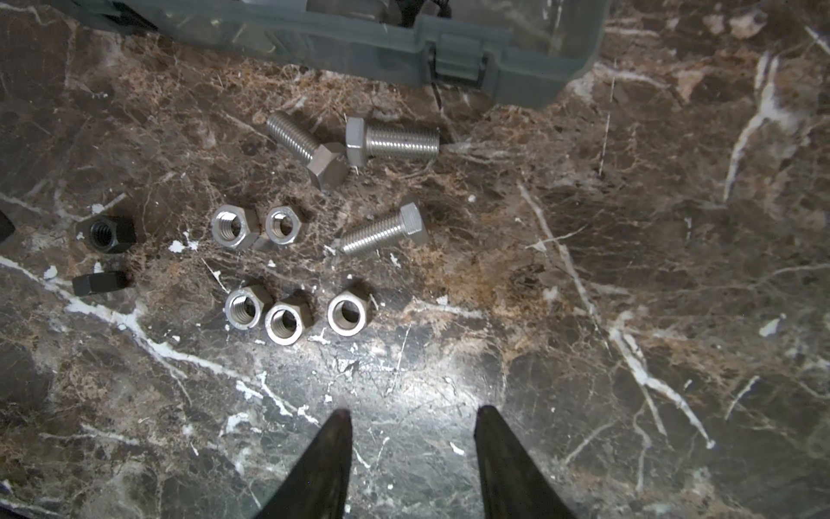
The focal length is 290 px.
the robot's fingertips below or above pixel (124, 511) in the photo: above
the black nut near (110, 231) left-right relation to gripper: left
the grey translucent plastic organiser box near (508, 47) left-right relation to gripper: right
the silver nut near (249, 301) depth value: 18.8 centimetres
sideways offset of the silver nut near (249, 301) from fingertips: left by 10.7 centimetres
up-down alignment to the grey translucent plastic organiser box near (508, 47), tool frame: up by 10.6 centimetres
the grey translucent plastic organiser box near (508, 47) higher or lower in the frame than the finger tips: higher
